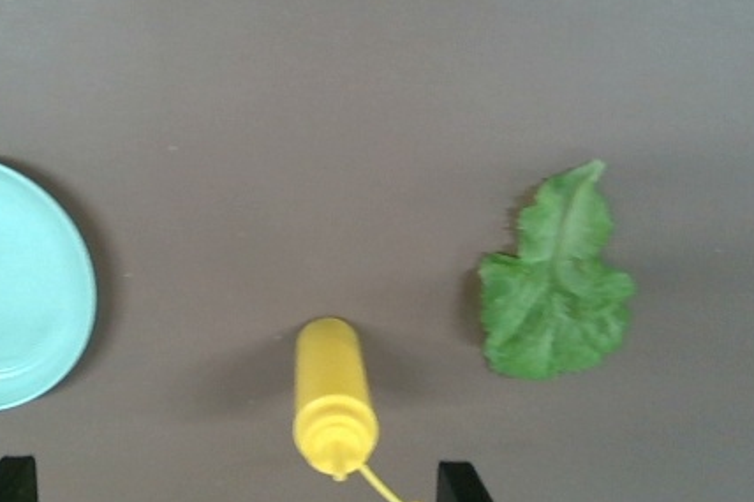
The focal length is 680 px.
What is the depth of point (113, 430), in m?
0.548
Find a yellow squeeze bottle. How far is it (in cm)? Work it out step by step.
Location: (337, 423)
Edges: (300, 450), (375, 421)
Size in pixels = √((375 − 300)² + (450 − 421)²) = 80 px
Actual size ≈ 4.6 cm
Depth = focal length × actual size ÷ size in pixels = 680 × 4.6 ÷ 80 = 39.1 cm
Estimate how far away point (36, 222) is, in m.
0.500
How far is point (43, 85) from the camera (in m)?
0.483
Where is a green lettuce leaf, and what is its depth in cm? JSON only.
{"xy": [555, 312], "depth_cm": 50.9}
